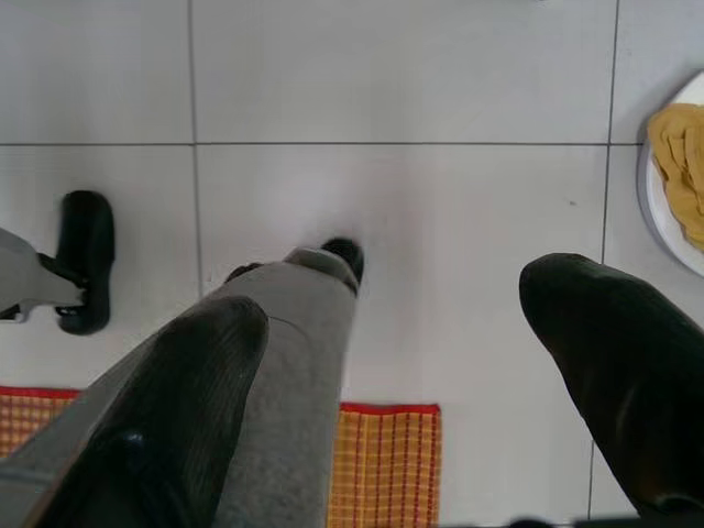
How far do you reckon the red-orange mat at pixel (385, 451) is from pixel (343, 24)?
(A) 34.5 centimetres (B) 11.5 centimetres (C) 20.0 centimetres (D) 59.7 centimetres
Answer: (D) 59.7 centimetres
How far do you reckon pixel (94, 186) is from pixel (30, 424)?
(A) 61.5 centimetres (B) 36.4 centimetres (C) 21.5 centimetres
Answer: (B) 36.4 centimetres
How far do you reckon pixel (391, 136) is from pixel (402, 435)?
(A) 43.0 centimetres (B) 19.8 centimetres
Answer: (A) 43.0 centimetres
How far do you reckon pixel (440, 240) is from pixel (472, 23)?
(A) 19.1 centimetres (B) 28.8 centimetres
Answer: (B) 28.8 centimetres
